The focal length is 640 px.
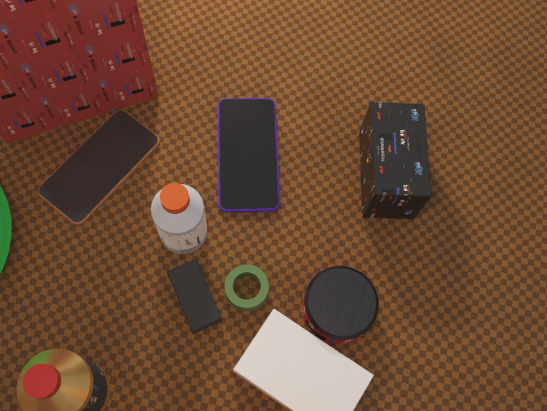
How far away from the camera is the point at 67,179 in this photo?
0.78m

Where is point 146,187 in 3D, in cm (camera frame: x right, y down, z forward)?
(-15.7, -2.2, 78.8)

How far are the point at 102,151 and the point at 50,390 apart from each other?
325 millimetres

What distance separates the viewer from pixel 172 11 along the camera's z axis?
0.88 meters

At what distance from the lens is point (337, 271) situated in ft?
2.38

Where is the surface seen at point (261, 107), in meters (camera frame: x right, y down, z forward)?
(-0.015, -0.127, 0.826)

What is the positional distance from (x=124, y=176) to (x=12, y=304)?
19.5cm

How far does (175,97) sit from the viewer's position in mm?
835

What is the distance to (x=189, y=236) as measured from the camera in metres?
0.71

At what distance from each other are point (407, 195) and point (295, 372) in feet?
0.76

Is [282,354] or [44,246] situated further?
[44,246]

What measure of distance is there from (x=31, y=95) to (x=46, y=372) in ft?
1.07

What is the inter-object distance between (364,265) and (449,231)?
117 mm

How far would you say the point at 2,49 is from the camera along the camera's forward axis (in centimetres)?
64.3

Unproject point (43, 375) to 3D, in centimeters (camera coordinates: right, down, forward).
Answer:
(-20.5, 15.1, 56.9)

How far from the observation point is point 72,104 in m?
0.78

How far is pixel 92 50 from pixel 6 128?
162mm

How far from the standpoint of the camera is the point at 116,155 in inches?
31.20

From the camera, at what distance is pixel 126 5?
654 mm
